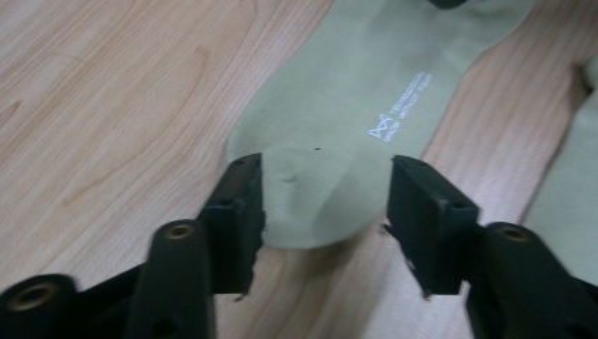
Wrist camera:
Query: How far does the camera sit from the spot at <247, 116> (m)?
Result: 0.147 m
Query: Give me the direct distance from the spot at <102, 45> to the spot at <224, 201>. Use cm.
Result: 14.5 cm
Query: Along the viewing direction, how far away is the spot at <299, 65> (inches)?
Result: 6.2 in
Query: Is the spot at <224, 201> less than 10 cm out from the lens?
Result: Yep
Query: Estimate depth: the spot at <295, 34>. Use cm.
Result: 16.3 cm
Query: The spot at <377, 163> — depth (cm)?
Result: 13.9 cm
